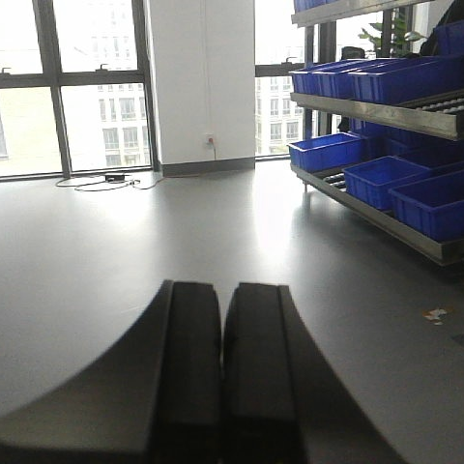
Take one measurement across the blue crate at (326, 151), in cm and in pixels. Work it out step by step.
Physical size ≈ 50.5 cm
Edges: (291, 159), (363, 144)
Size in pixels = sqrt((363 - 291)^2 + (159 - 144)^2) = 74 px
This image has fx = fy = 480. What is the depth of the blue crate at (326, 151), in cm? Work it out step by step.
Depth = focal length * physical size / size in pixels = 480 * 50.5 / 74 = 327.6 cm
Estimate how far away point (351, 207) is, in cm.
276.0
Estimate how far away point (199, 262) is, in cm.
238.8
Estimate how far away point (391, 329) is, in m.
1.75
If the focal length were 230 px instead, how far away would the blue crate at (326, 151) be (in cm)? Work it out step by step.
Depth = focal length * physical size / size in pixels = 230 * 50.5 / 74 = 157.0 cm
